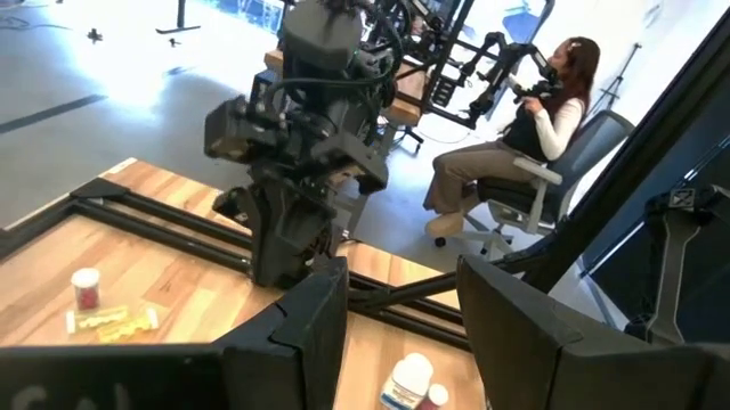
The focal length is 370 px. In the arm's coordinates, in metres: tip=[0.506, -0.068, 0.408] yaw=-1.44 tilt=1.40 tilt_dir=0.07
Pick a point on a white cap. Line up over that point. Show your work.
White cap: pixel (437, 391)
Where the gripper would land: below the picture
Offset right in the picture ≈ 0.210 m
Offset up in the picture ≈ 0.215 m
Picture right, in the arm's axes = (cos(yaw), sin(yaw)) = (cos(-1.44), sin(-1.44)) = (0.130, -0.991)
Picture up, in the arm's axes = (-sin(yaw), cos(yaw)) = (0.991, 0.130)
Move = offset right * picture right + offset up * picture up = 0.210 * (0.130, -0.991) + 0.215 * (0.991, 0.130) = (0.240, -0.180) m
New position = tip + move = (0.506, -0.068) + (0.240, -0.180) = (0.746, -0.248) m
Distance to move = sqrt(0.240^2 + (-0.180)^2) = 0.300 m
Lined up before moving (within 0.02 m)? 0.300 >= 0.02, so no
